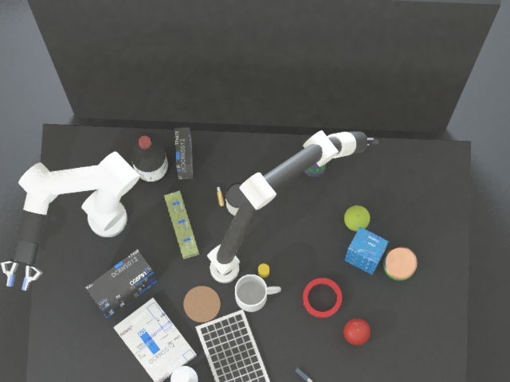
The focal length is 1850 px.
1. What's the distance from my viewpoint to point (86,121)?
1. 5.73 metres
2. 2.62 metres
1. 5.73 metres
2. Range to the book @ (154,341)?
1. 2.26 metres
2. 4.71 metres
2. 4.71 metres
3. What's the distance from my viewpoint to the box @ (122,283)?
1. 4.56 metres
2. 2.52 metres
3. 1.39 metres
4. 8.26 metres
1. 4.56 metres
4. The can @ (400,263): more than 8.8 metres from the lens or not?
1. No
2. Yes
1. No
5. Is the separation between point (421,198) and the camera under 10 metres?
1. No
2. Yes
2. Yes
6. What's the depth to point (288,83)?
1. 3.29 metres
2. 5.21 metres
3. 8.26 metres
2. 5.21 metres
